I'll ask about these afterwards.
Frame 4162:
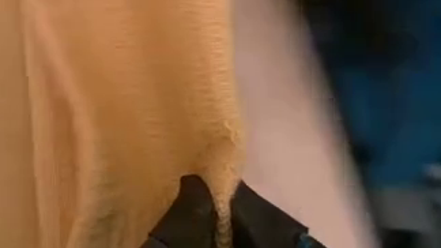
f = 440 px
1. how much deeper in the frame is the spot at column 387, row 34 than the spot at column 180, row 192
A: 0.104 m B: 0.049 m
A
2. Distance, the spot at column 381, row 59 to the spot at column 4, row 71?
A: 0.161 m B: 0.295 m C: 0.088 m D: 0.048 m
A
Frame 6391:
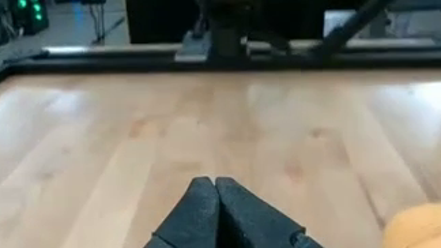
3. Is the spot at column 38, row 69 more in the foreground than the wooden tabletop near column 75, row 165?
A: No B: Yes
A
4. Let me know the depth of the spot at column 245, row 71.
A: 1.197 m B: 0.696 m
B
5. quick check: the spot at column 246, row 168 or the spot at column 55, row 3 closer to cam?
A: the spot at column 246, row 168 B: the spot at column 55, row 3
A
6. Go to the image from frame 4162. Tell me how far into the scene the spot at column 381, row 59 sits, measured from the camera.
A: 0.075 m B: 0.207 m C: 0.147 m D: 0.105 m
B
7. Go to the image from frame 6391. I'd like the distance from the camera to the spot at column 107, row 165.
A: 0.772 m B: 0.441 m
B
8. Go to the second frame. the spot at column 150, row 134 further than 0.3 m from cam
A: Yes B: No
A
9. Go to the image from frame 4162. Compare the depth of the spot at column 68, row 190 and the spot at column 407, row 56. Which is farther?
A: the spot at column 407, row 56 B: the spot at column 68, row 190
A
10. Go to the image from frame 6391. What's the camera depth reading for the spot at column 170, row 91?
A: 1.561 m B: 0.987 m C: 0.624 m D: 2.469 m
C
